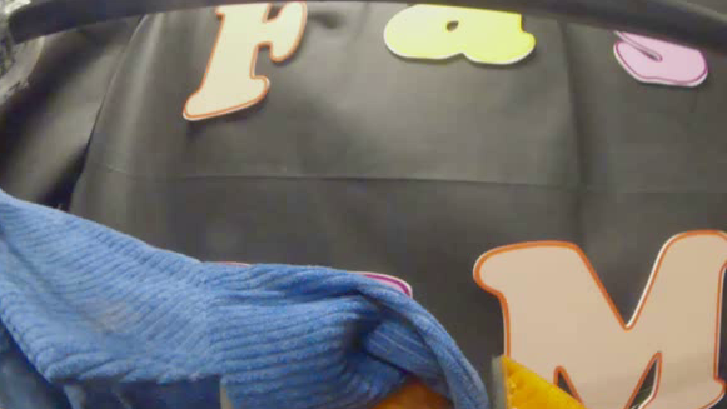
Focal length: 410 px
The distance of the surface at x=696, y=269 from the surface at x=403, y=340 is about 0.431 m.
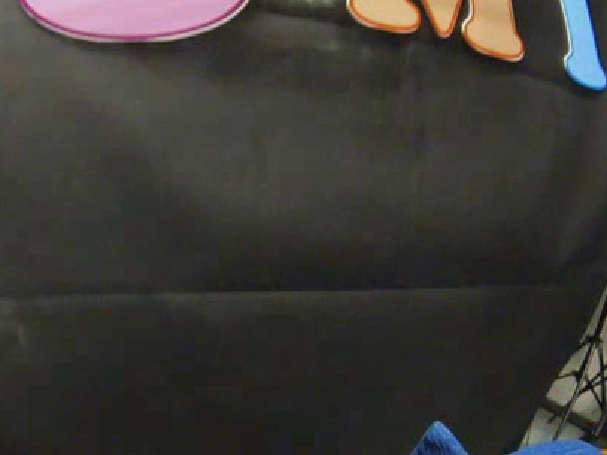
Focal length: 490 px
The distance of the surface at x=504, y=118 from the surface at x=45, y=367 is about 0.653 m.
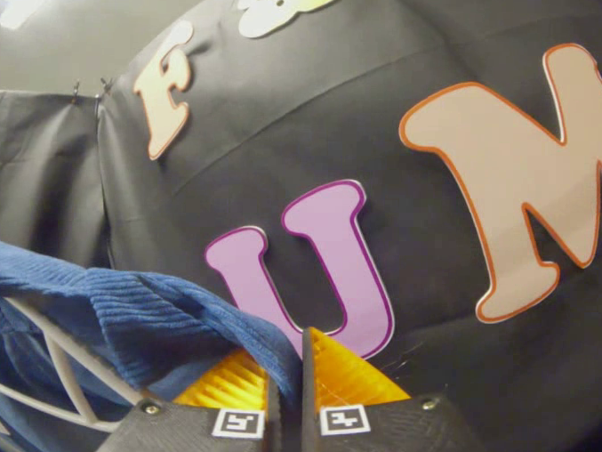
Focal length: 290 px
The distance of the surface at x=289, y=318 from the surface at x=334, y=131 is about 0.288 m.
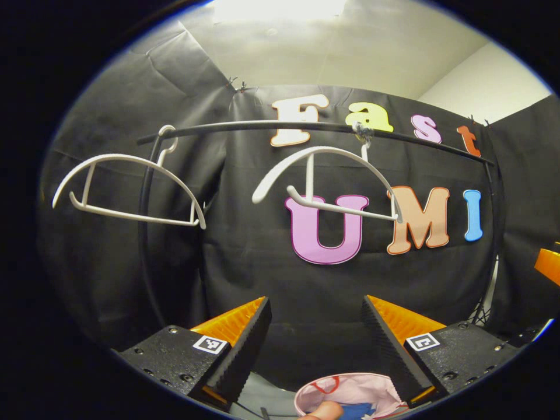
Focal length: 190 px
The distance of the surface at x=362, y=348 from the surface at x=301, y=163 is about 0.914 m.
